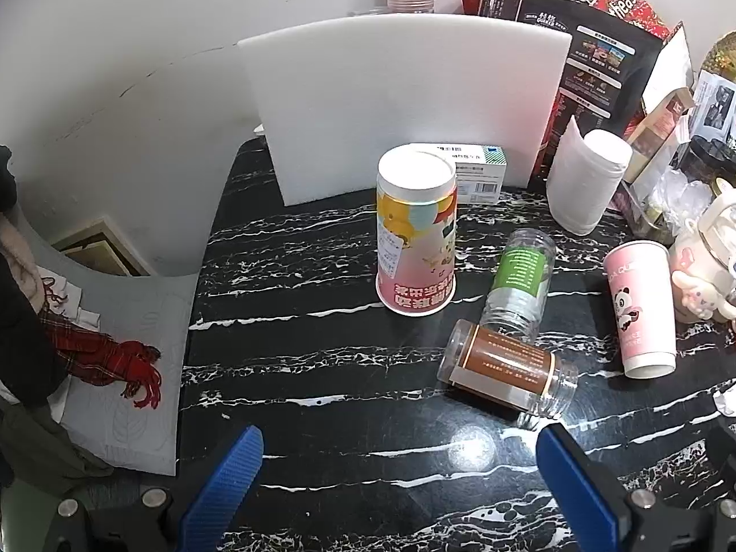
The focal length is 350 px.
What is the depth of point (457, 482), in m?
0.30
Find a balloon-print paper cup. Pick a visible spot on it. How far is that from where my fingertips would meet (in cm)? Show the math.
Where the fingertips would meet: pixel (399, 411), depth ≈ 13.1 cm
Balloon-print paper cup: pixel (416, 240), depth ≈ 28.5 cm
Ahead = object depth − fingertip depth = 28.5 − 13.1 = 15.4 cm
Right of the fingertips ≈ 1.3 cm
Down from the fingertips ≈ -10.0 cm
Distance = √(ahead² + right² + down²) = √(15.4² + 1.3² + (-10.0)²) = 18.4 cm
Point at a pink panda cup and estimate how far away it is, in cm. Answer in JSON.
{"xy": [639, 308], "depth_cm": 30.8}
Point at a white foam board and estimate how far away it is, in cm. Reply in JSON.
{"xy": [401, 102], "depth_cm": 35.7}
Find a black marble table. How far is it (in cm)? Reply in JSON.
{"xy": [350, 469], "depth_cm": 30.6}
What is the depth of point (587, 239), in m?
0.43
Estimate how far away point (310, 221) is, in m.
0.45
